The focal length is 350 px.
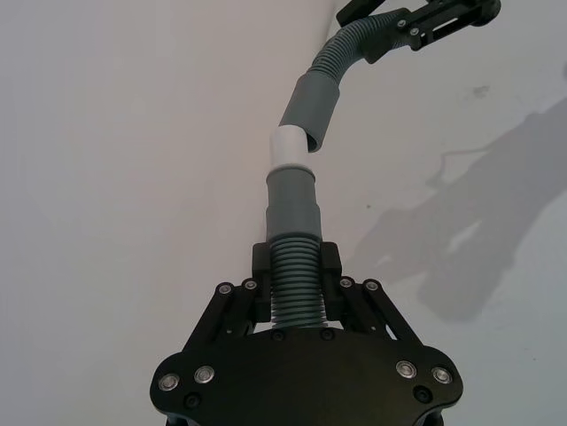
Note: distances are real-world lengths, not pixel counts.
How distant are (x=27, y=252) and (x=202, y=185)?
0.189m

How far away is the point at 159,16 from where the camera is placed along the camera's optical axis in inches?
18.27

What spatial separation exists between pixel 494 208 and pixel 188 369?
31.3cm

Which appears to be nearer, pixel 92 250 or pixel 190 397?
pixel 190 397

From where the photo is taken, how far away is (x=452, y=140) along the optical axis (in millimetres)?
383

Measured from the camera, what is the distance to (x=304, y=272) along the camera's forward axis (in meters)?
0.142

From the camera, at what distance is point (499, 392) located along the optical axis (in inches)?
9.37

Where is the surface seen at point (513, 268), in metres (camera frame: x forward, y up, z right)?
(0.278, -0.043, 0.186)

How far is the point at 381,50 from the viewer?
199 millimetres

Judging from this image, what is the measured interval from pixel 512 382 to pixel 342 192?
10.10 inches

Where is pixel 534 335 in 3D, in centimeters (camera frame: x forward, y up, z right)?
(24.6, -8.6, 17.9)

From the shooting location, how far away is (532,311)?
255 mm

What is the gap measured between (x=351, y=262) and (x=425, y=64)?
1.037 ft

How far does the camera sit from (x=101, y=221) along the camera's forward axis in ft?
1.196

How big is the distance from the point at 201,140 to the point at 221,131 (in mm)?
32

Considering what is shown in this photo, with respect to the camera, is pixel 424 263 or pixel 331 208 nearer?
pixel 424 263

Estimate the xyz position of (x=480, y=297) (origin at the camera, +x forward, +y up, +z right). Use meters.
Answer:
(0.279, -0.067, 0.160)

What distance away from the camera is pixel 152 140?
0.408 metres

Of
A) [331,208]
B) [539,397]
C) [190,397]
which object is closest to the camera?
[190,397]

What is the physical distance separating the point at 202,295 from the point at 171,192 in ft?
0.398

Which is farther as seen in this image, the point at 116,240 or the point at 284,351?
the point at 116,240

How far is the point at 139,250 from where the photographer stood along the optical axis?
0.365m

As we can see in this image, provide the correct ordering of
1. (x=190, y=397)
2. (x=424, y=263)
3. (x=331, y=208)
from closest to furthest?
(x=190, y=397) < (x=424, y=263) < (x=331, y=208)
